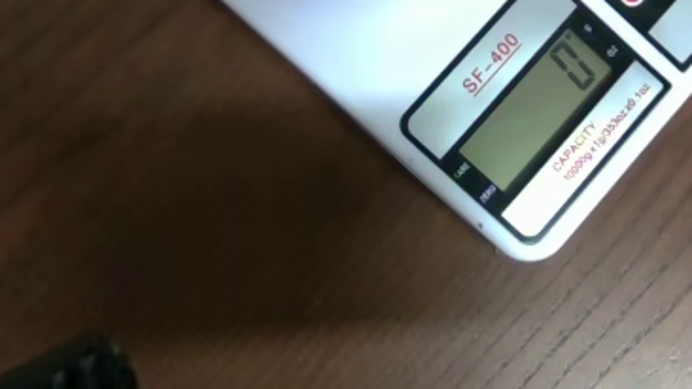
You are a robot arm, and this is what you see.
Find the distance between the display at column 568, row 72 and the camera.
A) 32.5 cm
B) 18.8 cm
B)
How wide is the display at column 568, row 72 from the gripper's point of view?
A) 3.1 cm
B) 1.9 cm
B)
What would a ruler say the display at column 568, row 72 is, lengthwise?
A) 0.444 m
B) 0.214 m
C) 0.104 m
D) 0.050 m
D)
